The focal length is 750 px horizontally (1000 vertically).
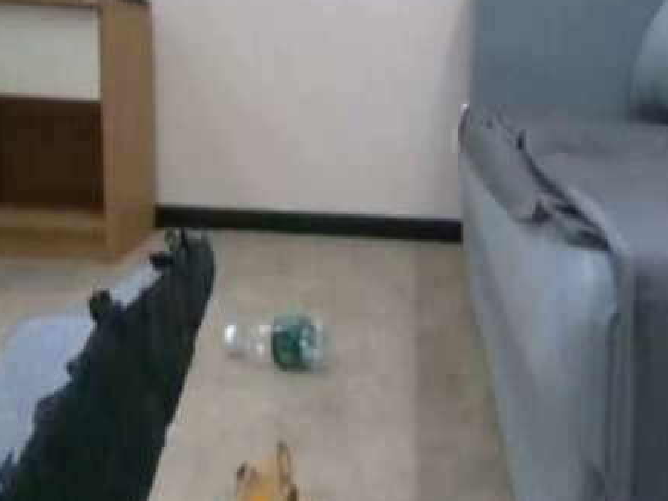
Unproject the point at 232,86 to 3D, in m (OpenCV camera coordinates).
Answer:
(-0.258, -0.327, 2.058)

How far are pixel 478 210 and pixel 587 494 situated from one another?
64.9cm

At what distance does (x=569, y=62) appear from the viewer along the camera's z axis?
178.2 cm

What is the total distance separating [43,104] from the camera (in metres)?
2.013

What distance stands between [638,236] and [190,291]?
18.52 inches

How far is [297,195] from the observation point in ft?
6.806

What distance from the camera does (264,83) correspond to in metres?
2.047

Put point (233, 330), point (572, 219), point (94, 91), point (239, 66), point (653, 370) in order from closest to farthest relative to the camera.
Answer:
point (653, 370) → point (572, 219) → point (233, 330) → point (94, 91) → point (239, 66)

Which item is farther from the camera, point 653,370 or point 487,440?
point 487,440

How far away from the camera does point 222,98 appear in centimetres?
206.6

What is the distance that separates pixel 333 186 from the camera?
6.767 ft

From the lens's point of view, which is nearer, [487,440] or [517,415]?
[517,415]

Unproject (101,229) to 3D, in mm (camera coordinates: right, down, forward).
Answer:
(-509, -35, 1789)

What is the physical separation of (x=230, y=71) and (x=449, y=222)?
659mm

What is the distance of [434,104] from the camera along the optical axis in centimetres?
200.5

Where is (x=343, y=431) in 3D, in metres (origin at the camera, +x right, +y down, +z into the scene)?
(0.019, 0.194, 1.072)

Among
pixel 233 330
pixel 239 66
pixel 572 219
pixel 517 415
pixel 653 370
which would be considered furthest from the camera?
pixel 239 66

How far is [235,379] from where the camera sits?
1.226 meters

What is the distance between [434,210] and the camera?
6.703 ft

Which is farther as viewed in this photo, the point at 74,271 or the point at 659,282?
the point at 74,271

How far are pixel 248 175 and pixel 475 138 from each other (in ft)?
3.054

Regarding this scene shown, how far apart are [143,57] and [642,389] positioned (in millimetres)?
1698

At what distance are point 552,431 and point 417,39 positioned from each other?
57.71 inches
